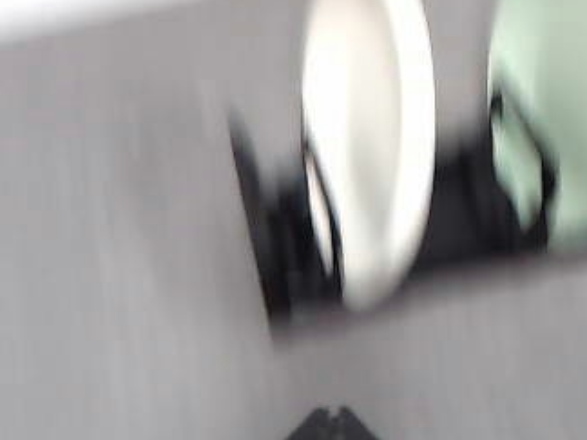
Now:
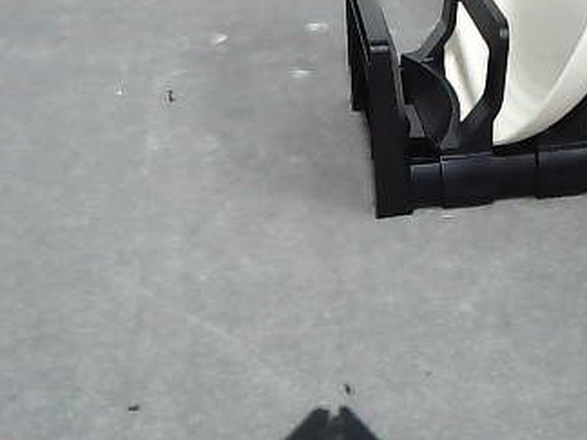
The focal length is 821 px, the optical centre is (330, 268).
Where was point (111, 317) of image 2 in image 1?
[113, 437]
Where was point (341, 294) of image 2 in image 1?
[254, 402]
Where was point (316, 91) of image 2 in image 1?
[214, 191]
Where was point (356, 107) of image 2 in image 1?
[248, 218]
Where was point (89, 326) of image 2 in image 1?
out of view
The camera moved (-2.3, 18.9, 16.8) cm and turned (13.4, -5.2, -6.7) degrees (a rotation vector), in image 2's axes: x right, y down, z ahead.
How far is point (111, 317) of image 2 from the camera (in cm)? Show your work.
Match in image 1: (113, 437)
Lens distortion: small
With the camera's turn undone = (113, 437) rotated by (-13.4, 5.2, 6.7) degrees = (147, 620)
Shift in y = 620 − 317 = 303 px
Pixels from centre = 620 − 268 = 352 px
Depth = (focal length × move down − pixels from centre × move ahead) ÷ shift = (821 × 18.9 − 352 × 16.8) ÷ 303 = (15516.9 − 5913.6) ÷ 303 = 9603.3 ÷ 303 = 31.7 cm
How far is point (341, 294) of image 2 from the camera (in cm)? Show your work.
Match in image 1: (254, 402)
Lens distortion: small
With the camera's turn undone = (254, 402) rotated by (-13.4, 5.2, 6.7) degrees = (299, 603)
Shift in y = 603 − 294 = 309 px
Pixels from centre = 603 − 268 = 335 px
Depth = (focal length × move down − pixels from centre × move ahead) ÷ shift = (821 × 18.9 − 335 × 16.8) ÷ 309 = (15516.9 − 5628) ÷ 309 = 9888.9 ÷ 309 = 32.0 cm
